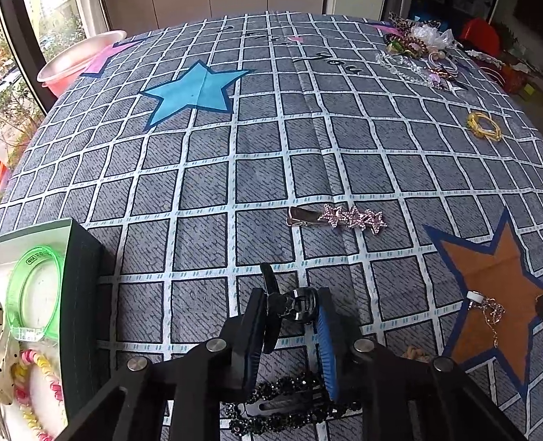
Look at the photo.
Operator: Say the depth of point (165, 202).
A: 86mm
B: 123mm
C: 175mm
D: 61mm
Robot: C
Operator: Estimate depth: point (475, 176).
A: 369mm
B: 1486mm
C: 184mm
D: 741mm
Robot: C
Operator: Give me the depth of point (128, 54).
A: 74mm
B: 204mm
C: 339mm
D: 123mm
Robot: C
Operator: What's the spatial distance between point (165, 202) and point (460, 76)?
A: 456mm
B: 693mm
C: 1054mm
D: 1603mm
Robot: A
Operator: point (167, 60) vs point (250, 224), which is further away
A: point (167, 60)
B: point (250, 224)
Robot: A
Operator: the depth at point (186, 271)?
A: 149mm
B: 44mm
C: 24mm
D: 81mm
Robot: A
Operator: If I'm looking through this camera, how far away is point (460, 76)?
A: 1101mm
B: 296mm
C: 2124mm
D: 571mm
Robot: B
